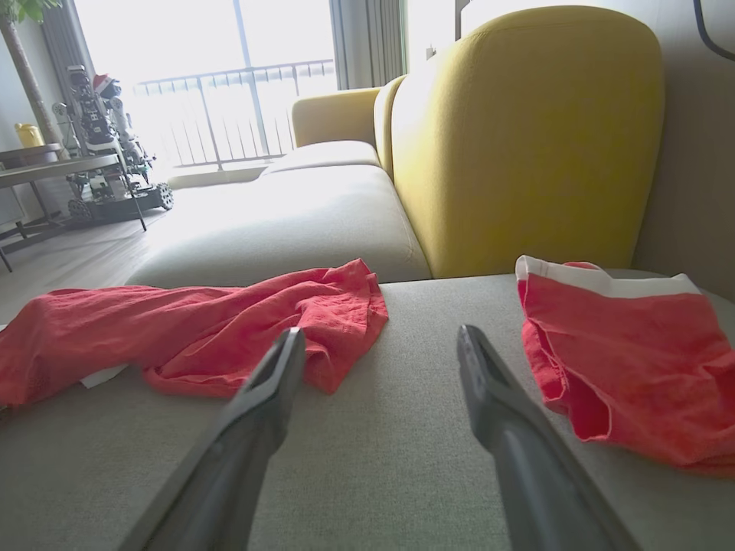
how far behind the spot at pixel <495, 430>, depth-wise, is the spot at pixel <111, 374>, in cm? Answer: Approximately 24.3 cm.
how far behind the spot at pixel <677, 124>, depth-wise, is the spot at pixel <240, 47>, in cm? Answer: Approximately 314.8 cm.
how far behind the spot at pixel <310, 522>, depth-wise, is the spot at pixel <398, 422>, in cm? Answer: Approximately 5.6 cm.
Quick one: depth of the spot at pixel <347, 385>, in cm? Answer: It's 28.5 cm away.
